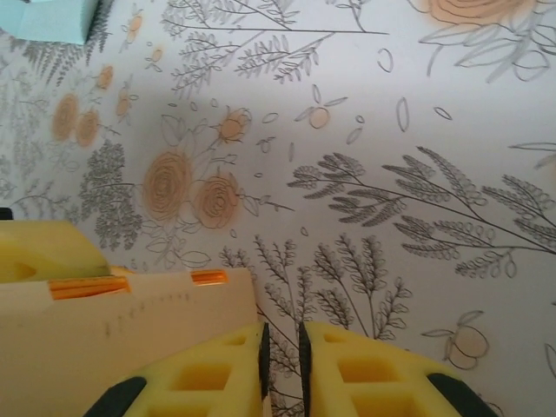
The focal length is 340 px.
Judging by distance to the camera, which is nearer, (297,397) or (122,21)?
(297,397)

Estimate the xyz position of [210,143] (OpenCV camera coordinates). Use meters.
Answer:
(-0.037, -0.034, 0.177)

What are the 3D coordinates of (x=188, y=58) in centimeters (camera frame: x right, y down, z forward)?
(-5.4, -8.8, 19.8)

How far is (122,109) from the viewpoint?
0.227 metres

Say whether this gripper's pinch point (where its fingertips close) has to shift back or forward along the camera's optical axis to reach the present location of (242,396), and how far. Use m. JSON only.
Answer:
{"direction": "back", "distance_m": 0.037}

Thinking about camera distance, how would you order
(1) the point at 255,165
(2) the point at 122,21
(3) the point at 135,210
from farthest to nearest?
(2) the point at 122,21, (3) the point at 135,210, (1) the point at 255,165

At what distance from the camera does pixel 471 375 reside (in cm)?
10.3

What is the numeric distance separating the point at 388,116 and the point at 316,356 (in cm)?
9.4

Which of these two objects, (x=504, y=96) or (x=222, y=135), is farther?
(x=222, y=135)

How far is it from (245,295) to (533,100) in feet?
0.401

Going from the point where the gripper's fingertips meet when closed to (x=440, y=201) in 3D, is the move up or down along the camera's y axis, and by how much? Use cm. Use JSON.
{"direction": "up", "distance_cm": 3.8}

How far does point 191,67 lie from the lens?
0.641ft

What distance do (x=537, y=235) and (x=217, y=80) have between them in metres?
0.158

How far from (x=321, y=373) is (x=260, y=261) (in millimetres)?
89

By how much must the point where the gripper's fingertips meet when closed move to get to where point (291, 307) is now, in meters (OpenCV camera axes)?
(0.003, 0.005, 0.046)

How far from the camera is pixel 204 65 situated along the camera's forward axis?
0.190 metres

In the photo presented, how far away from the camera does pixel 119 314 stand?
0.084m

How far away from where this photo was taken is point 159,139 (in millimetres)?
201

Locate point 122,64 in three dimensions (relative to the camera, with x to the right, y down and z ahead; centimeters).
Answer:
(-11.0, -10.1, 23.5)

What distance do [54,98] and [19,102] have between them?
0.244 feet

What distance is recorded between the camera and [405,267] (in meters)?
0.118

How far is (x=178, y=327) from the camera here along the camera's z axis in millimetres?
100

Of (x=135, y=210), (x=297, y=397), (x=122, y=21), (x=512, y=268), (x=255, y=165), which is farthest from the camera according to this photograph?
(x=122, y=21)

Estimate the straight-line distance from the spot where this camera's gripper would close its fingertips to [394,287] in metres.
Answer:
0.047

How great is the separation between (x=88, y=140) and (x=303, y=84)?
0.178 metres

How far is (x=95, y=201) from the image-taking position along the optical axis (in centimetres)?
22.9
